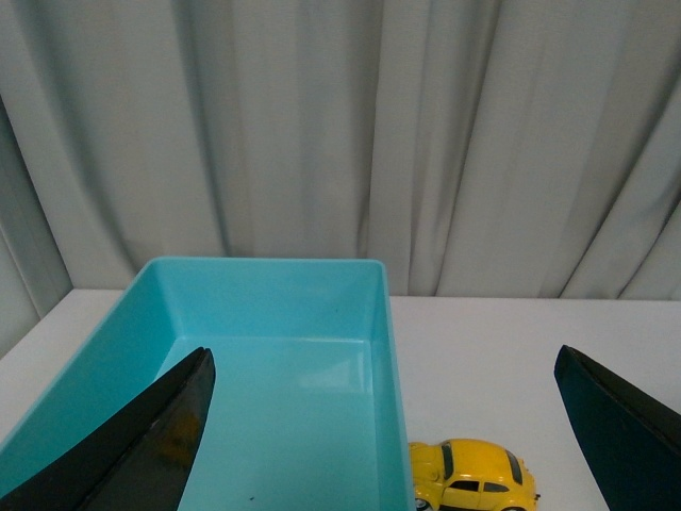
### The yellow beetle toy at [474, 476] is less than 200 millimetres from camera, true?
No.

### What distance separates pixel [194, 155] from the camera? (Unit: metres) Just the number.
0.432

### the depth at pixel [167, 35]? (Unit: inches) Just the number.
14.6

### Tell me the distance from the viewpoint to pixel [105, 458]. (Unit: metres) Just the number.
0.065

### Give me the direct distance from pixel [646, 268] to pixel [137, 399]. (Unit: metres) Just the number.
0.609

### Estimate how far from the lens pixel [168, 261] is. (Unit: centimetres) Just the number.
42.5

